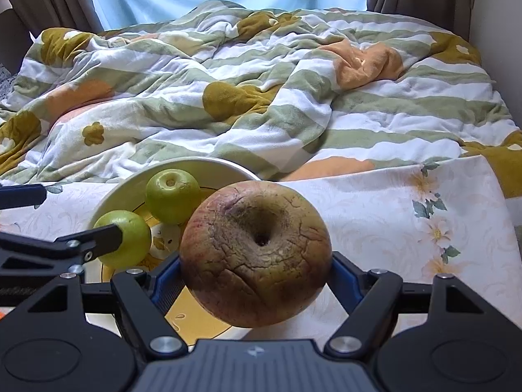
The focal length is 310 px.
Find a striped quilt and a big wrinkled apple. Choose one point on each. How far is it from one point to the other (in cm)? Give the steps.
Striped quilt: at (299, 95), depth ~ 59.7 cm
Big wrinkled apple: at (256, 252), depth ~ 10.4 cm
Gap in the image plane ~ 22.2 cm
Depth gap = 59.7 - 10.4 = 49.3 cm
Total distance = sqrt(gap in the image plane**2 + depth gap**2) = sqrt(22.2**2 + 49.3**2) = 54.1 cm
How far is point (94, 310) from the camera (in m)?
0.076
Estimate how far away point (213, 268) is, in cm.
10.1
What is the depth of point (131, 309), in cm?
6.9
